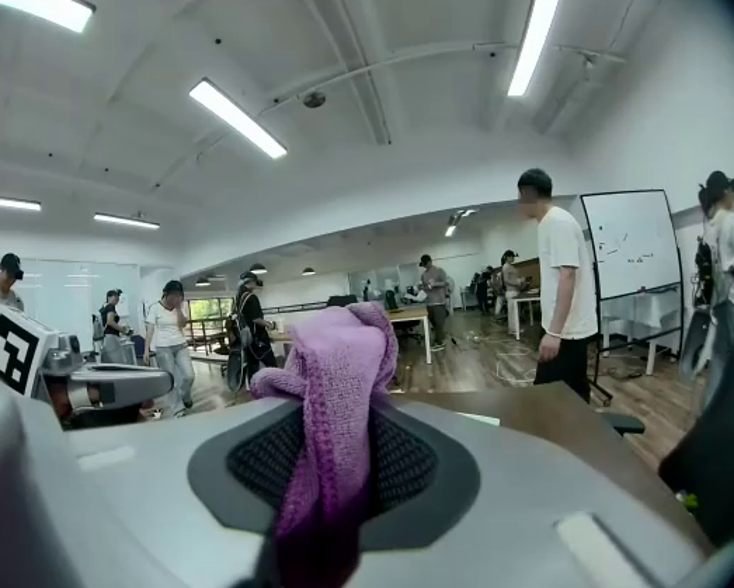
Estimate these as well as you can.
camera-to-purple cloth at (331, 416) distance (centimetres) = 9
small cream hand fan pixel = no small cream hand fan visible
